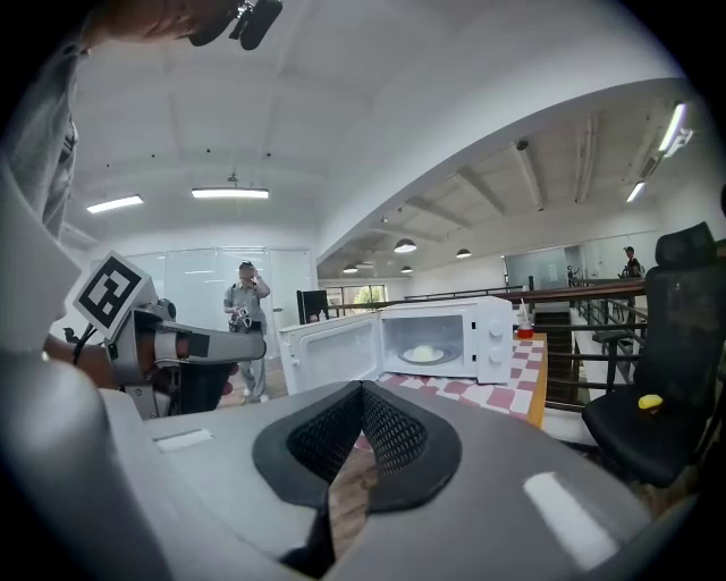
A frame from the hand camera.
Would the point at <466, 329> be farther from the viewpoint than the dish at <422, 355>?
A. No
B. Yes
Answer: A.
